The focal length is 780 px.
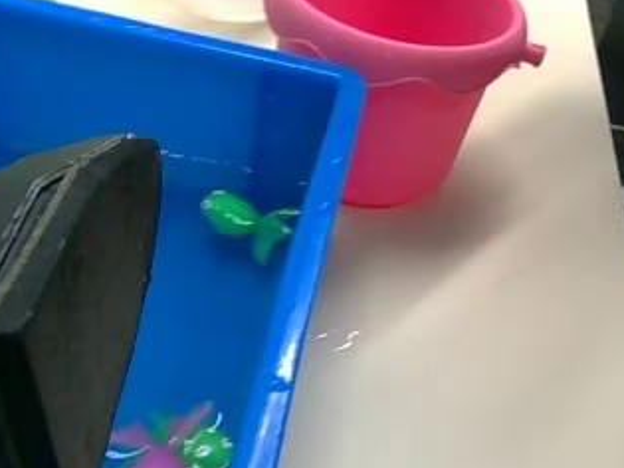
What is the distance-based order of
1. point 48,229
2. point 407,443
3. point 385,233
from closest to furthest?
point 48,229
point 407,443
point 385,233

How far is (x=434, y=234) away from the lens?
361 millimetres

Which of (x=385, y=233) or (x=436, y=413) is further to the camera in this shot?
(x=385, y=233)

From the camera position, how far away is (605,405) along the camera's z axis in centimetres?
30.2

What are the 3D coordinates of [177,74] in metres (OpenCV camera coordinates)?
(-0.052, -0.062, 0.303)

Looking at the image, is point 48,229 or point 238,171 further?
point 238,171

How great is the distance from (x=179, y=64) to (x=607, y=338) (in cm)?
21.2

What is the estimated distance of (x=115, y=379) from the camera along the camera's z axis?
81mm

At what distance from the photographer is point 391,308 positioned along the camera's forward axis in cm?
32.4

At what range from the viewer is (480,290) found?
1.118 feet

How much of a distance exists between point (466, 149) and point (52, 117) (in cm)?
20.9

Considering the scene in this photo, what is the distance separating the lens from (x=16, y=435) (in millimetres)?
64

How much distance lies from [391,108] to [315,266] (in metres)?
0.108

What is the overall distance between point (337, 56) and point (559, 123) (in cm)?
20.4

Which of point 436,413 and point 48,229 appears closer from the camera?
point 48,229

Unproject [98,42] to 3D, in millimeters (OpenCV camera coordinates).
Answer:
(-83, -74, 301)

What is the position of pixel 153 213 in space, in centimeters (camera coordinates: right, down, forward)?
(-1.9, -0.3, 9.6)

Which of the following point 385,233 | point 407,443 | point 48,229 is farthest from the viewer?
point 385,233

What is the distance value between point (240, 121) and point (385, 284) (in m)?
0.092

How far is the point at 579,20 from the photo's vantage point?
0.551 m

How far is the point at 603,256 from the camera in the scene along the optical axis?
369 mm

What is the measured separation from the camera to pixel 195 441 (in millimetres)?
233

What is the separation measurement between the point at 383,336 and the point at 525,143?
174 mm
